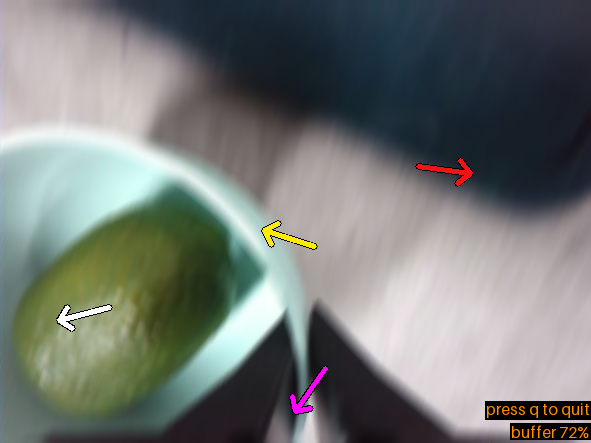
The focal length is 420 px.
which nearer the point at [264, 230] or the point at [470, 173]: The point at [264, 230]
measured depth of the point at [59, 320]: 11.2 cm
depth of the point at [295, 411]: 10.2 cm
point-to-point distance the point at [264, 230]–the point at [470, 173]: 8.1 cm
